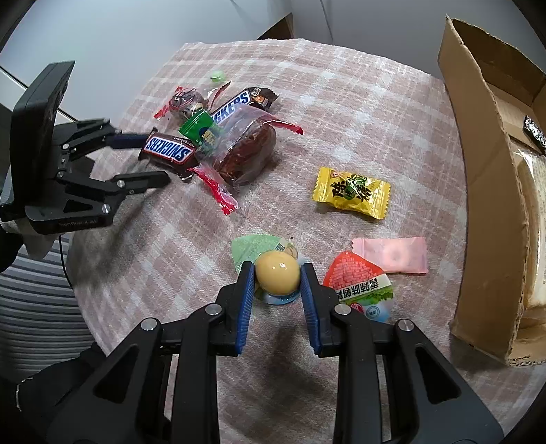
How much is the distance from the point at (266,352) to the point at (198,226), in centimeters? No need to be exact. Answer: 10 centimeters
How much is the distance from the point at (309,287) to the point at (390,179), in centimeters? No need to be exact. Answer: 9 centimeters
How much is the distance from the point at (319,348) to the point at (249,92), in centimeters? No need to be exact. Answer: 18 centimeters
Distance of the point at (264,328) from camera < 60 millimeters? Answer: no
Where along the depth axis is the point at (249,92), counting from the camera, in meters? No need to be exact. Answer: 0.15 meters
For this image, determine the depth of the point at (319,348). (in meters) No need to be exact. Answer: 0.07 meters
